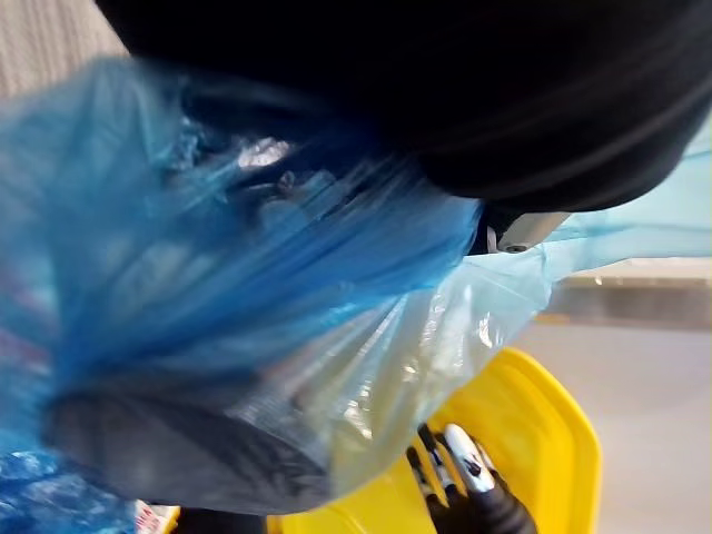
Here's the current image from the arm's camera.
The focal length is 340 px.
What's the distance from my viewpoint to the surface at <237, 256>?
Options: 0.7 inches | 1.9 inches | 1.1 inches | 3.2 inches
3.2 inches
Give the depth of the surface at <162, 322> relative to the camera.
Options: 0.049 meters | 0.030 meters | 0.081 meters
0.081 meters
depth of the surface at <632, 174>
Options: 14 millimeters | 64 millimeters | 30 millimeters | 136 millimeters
64 millimeters
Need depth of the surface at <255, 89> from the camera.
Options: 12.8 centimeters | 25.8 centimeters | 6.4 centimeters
6.4 centimeters
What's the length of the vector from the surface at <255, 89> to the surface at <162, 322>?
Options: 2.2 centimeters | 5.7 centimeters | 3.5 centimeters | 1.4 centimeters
5.7 centimeters
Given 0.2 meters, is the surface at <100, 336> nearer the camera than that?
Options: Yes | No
Yes
